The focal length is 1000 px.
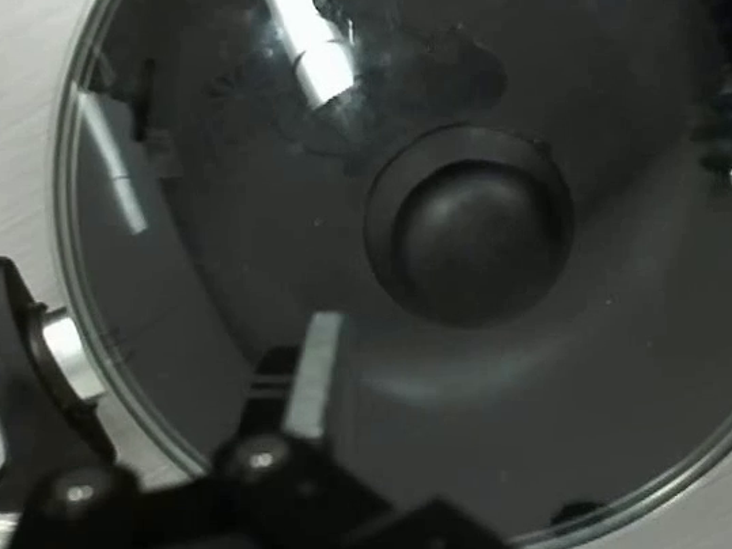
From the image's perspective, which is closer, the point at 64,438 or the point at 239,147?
the point at 239,147

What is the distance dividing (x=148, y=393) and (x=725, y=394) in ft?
0.643

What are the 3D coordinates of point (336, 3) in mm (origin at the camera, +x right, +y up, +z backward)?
(-9, 83, -303)

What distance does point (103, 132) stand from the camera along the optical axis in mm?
320

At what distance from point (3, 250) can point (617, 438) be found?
0.263m

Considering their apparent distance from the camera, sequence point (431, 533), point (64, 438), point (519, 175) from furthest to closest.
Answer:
point (64, 438) → point (519, 175) → point (431, 533)

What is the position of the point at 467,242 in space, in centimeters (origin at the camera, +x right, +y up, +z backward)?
(2.7, 0.8, -25.7)

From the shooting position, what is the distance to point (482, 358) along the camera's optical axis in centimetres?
42.8

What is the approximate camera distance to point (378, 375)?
1.396 ft

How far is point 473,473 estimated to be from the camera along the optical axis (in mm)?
388

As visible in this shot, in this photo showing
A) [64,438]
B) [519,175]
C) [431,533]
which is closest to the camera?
[431,533]

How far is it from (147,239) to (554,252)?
144mm

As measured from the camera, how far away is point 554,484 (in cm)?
36.6

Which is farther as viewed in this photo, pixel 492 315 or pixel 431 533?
pixel 492 315

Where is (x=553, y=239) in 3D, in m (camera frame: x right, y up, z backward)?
(0.049, 0.009, -0.257)

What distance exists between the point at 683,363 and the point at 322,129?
16.2cm

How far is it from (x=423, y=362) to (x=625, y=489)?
11.2 cm

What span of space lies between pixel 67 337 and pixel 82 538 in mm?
254

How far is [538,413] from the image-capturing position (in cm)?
40.2

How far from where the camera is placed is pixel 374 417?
41.8 centimetres

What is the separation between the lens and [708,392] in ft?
1.136

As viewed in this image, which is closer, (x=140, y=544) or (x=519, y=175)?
(x=140, y=544)

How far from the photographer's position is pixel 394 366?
0.424 m
